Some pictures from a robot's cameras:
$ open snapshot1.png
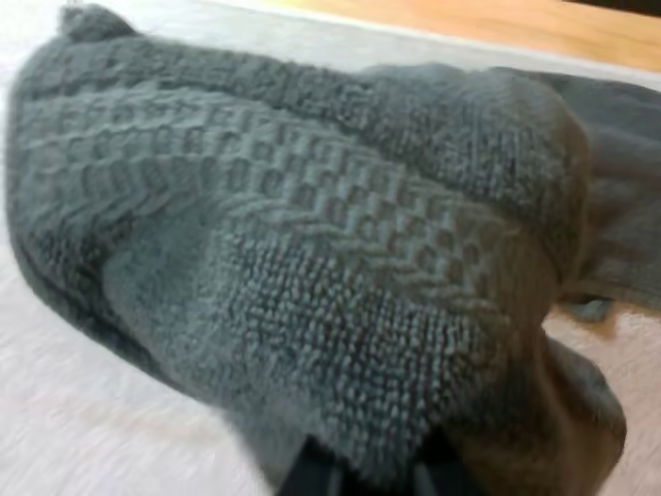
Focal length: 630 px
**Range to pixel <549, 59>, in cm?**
41.6 cm.

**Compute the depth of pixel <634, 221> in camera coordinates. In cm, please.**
36.8 cm.

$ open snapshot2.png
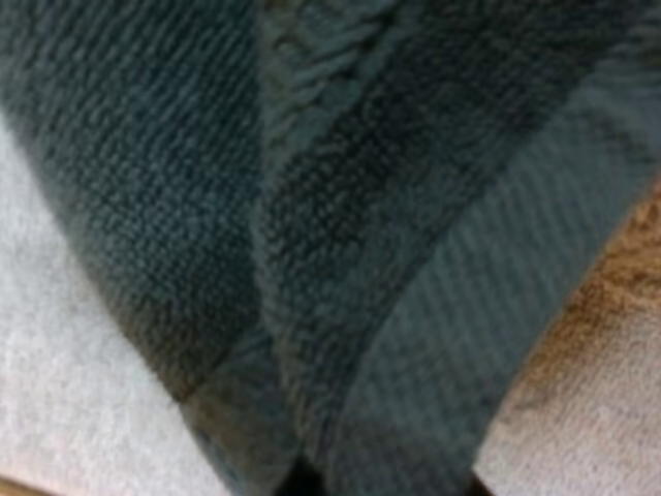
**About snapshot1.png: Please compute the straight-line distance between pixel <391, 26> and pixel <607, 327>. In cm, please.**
23.7 cm.

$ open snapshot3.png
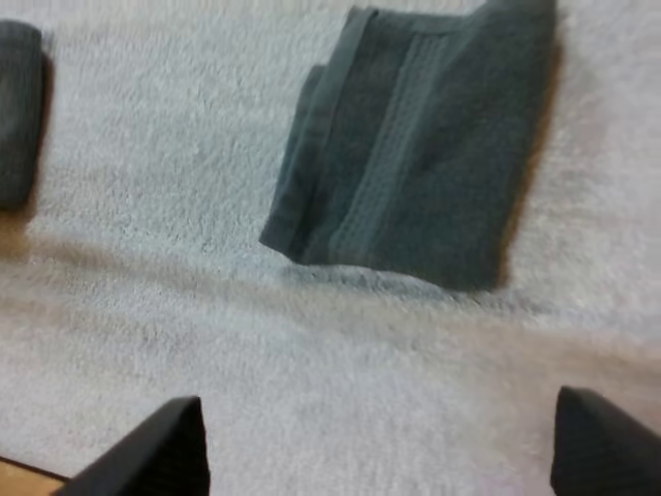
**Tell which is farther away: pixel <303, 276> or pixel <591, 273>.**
Pixel <303, 276>.

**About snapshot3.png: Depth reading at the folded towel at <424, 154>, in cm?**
36.2 cm.

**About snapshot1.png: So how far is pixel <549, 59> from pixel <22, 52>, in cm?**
35.3 cm.

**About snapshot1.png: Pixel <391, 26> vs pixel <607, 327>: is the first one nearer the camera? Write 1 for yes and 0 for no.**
0

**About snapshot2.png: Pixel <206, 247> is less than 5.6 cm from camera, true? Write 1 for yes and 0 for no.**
0

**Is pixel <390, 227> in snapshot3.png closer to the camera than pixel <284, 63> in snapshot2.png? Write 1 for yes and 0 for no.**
0

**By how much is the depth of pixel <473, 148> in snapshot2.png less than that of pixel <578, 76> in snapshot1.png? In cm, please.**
28.9 cm.

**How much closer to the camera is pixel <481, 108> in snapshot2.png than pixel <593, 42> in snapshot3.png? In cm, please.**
21.4 cm.

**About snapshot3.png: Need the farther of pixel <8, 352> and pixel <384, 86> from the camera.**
Pixel <8, 352>.

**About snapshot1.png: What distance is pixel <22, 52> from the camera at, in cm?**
42.8 cm.

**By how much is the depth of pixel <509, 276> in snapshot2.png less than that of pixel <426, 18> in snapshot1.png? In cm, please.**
31.2 cm.

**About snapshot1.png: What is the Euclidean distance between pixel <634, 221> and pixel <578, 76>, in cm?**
10.7 cm.

